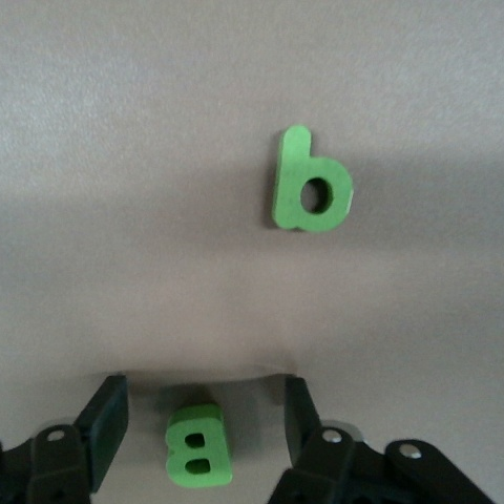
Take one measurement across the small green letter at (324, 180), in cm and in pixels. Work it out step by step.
Actual size ≈ 2.4 cm
Opposite edges: (277, 175), (352, 183)
Size in pixels = √((352 − 277)² + (183 − 175)²) = 75 px
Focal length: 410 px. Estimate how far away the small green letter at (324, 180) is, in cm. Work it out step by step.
Depth = focal length × actual size / size in pixels = 410 × 2.4 / 75 = 13.1 cm
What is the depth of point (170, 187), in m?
0.138
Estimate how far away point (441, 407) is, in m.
0.155
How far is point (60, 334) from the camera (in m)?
0.152
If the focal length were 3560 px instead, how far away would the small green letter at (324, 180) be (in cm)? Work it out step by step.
Depth = focal length × actual size / size in pixels = 3560 × 2.4 / 75 = 113.9 cm
